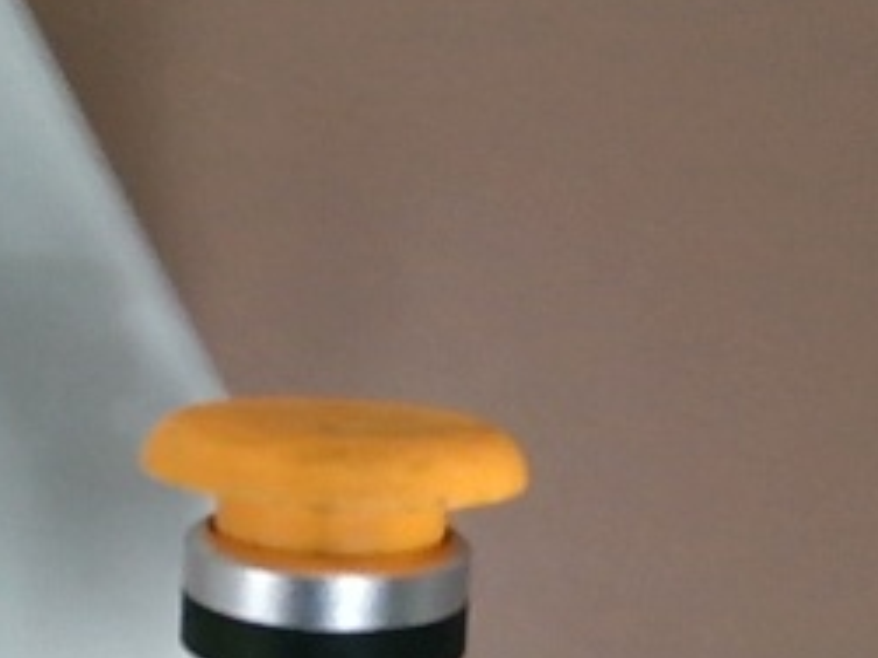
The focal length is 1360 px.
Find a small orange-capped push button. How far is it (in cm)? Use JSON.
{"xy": [313, 477], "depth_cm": 13.7}
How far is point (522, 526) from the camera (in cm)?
47.1
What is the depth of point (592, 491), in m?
0.475
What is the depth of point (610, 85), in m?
0.471
